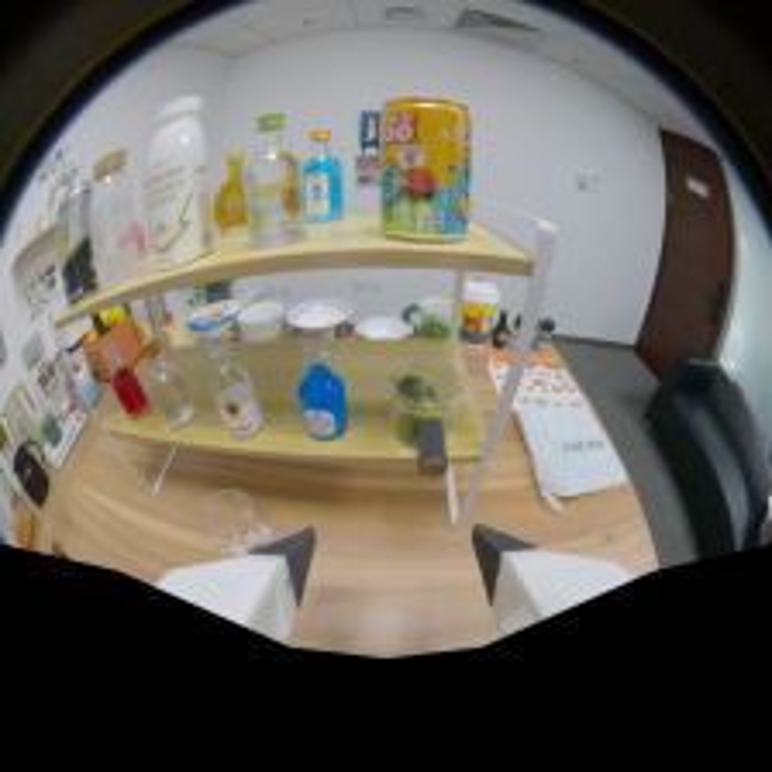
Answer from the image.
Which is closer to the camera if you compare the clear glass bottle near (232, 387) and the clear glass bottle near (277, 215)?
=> clear glass bottle near (277, 215)
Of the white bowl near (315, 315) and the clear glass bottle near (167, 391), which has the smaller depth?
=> clear glass bottle
